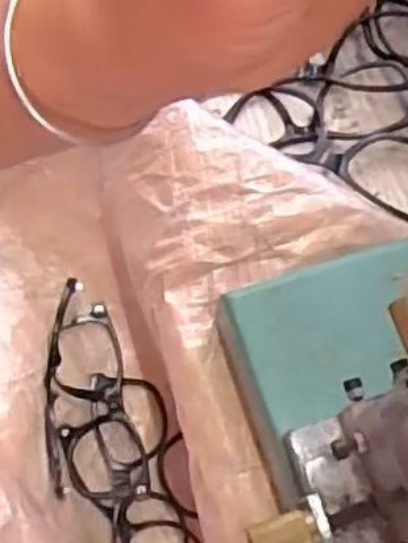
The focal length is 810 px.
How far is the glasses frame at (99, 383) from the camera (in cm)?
53.8
